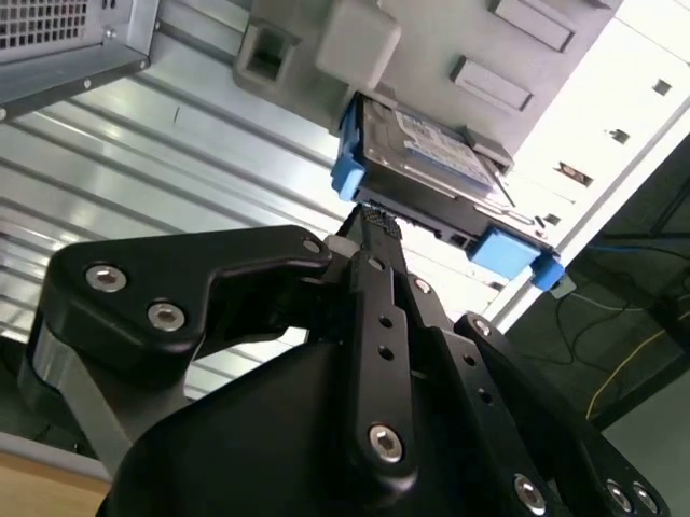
Compute the depth difference, the spot at pixel <58, 24> minus the spot at pixel <147, 297>. Measure in metres. -> 0.144
Please report the distance between the lens and the spot at pixel <95, 208>. Measure in metres. -> 0.378
Is it the spot at pixel <17, 87> or the spot at pixel <115, 96> that's closer to the camera? -> spot at pixel <17, 87>
How far is the spot at pixel <664, 315> located from the spot at pixel <115, 96> in metres? -> 1.676
Tell me the distance between the spot at pixel <147, 297> and the spot at pixel <665, 35>. Measure in metres. -> 0.369
How far into the scene is the spot at pixel <664, 315>, counting from the camera in metres? -> 1.404
From where this photo was taken, how far away is the spot at pixel <665, 35> in metres? -> 0.289
distance from the spot at pixel <17, 87> to the spot at pixel <95, 208> in metres? -> 0.204
